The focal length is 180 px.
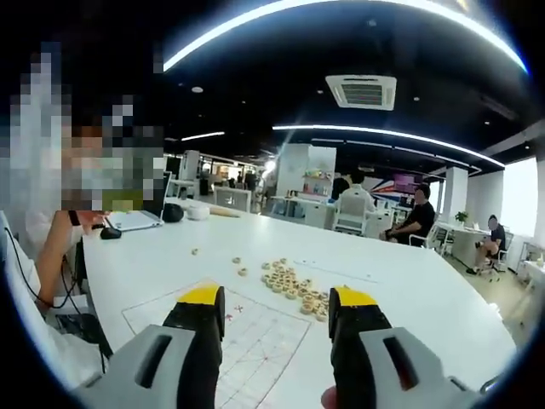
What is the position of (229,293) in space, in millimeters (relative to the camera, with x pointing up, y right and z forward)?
(-201, -107, 366)

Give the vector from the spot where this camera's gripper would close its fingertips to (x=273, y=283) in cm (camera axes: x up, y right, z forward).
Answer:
(-14.0, -1.8, 29.5)

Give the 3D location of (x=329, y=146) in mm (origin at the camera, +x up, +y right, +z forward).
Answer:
(1875, 1658, 5256)

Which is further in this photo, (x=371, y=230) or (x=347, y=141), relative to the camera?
(x=347, y=141)

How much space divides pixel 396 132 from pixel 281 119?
2740 mm

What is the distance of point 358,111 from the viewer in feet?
9.192

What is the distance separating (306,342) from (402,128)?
417.3 cm

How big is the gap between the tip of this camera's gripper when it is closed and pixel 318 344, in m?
0.221

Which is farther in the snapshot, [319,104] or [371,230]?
[319,104]

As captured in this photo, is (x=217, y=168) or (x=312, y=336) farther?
(x=217, y=168)

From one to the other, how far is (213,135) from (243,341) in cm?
580.7

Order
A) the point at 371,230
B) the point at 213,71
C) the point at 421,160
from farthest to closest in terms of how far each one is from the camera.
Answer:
the point at 421,160 → the point at 371,230 → the point at 213,71

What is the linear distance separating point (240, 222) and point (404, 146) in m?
5.393

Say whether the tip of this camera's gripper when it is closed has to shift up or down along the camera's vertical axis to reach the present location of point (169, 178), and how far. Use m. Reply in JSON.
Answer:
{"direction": "up", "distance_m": 0.184}

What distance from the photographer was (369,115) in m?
2.859

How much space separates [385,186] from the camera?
16.576ft

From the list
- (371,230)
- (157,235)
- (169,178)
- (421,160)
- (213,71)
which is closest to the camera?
(157,235)

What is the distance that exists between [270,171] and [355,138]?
9.163ft

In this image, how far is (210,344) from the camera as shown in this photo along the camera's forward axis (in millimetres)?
60

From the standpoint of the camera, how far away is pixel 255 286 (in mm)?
415

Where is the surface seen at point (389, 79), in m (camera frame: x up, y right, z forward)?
(1.510, 1.356, 1.419)

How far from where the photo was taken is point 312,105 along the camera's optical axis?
2.967m

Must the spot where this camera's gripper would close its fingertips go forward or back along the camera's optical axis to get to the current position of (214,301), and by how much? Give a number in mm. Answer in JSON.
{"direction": "back", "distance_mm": 41}

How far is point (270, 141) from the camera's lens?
5392 millimetres

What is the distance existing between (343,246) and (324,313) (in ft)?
1.800

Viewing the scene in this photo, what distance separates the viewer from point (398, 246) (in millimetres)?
848

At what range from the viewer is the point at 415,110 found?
2.031 metres
